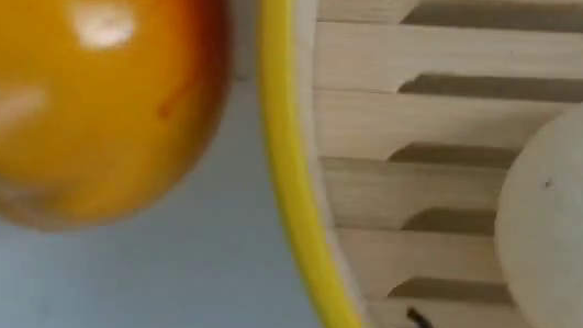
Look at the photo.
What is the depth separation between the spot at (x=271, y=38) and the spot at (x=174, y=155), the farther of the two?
0.024 m

